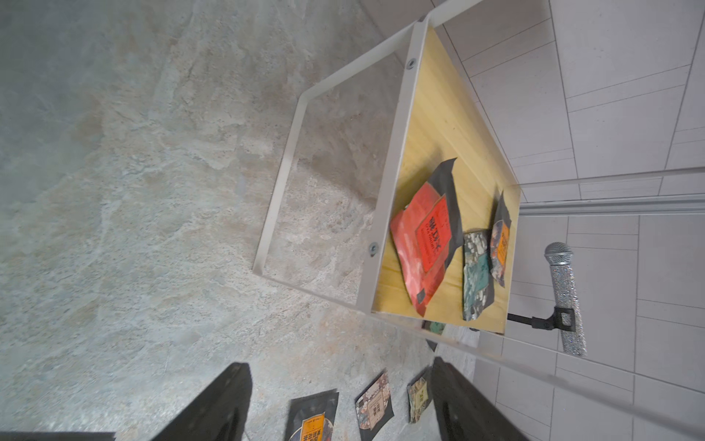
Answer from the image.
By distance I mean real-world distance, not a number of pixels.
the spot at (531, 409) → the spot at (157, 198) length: 0.911m
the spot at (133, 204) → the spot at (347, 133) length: 0.254m
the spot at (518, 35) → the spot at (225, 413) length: 0.551m
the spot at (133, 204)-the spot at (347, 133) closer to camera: The spot at (133, 204)
